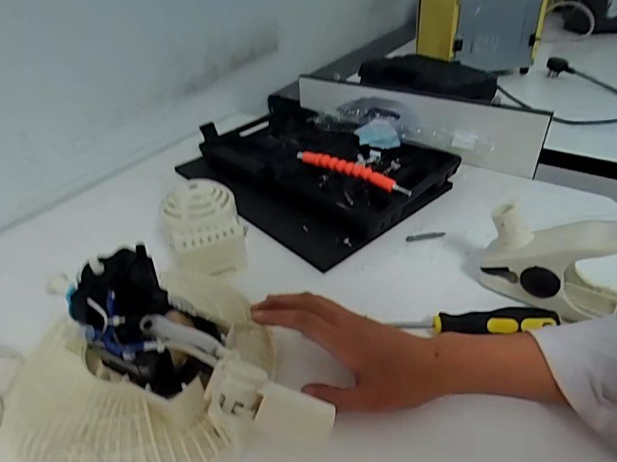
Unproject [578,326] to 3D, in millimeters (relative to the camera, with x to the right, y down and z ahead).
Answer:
(218, 77, 348)

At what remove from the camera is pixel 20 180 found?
586 mm

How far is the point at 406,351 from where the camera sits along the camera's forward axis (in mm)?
337

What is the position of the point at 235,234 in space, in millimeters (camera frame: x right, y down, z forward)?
(-78, 4, 466)

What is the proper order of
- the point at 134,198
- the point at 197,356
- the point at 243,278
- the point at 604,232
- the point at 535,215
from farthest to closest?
the point at 134,198 > the point at 535,215 > the point at 243,278 > the point at 604,232 > the point at 197,356

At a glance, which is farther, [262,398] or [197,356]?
[197,356]

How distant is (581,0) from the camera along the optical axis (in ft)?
3.427

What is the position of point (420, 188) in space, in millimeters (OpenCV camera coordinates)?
(143, -55, 550)

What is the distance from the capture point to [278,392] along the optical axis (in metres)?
0.277

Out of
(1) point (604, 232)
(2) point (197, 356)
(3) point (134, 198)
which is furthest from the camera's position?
(3) point (134, 198)

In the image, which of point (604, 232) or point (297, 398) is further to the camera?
point (604, 232)

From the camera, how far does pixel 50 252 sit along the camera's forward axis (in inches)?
24.49

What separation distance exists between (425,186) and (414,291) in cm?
15.3

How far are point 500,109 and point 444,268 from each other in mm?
256

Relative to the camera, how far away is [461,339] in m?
0.357

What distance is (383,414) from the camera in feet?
1.044

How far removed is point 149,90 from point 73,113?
130 mm

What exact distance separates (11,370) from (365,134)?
0.521 metres

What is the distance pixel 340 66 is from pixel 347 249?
0.799 metres

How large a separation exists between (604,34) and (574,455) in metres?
1.219

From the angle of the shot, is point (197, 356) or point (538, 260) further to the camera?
point (538, 260)

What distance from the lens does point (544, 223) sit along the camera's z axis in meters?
0.592

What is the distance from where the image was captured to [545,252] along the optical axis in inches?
15.09
